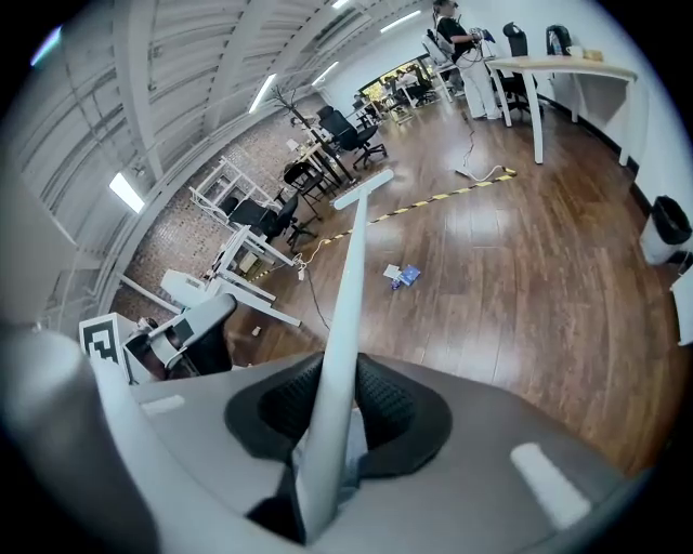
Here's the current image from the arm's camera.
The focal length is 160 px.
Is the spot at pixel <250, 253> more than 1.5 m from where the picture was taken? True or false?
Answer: true
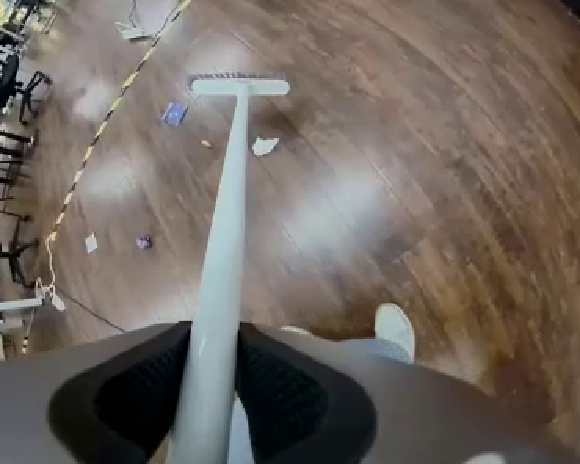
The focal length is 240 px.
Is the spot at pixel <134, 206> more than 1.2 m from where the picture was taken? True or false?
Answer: false
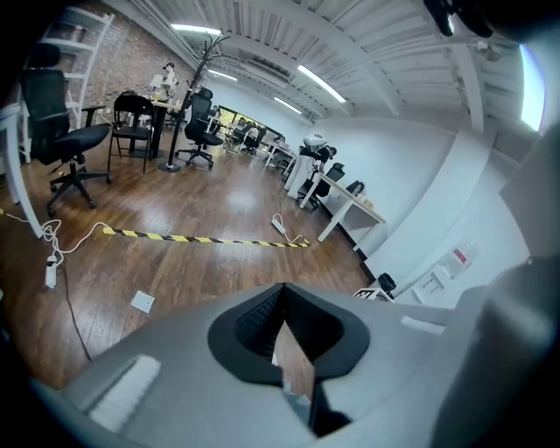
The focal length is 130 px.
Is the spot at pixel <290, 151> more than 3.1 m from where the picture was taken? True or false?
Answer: true
